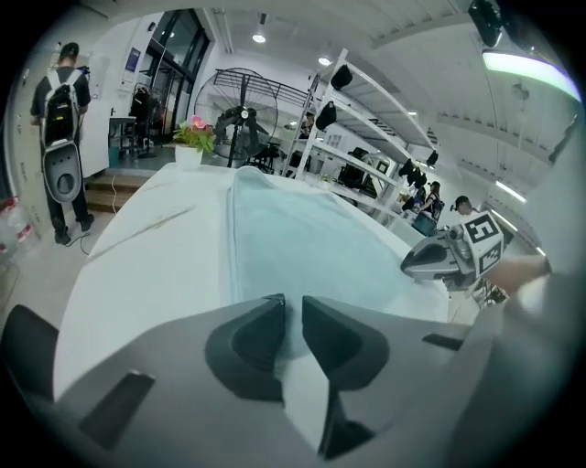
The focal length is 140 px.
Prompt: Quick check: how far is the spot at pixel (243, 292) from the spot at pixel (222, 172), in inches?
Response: About 16.4 in.

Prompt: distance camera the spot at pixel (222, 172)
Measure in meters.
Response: About 0.402 m.

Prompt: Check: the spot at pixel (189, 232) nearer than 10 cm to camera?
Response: No.

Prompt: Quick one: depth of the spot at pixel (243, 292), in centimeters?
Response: About 12.2 cm.

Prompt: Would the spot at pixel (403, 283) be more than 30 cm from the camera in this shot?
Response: No.

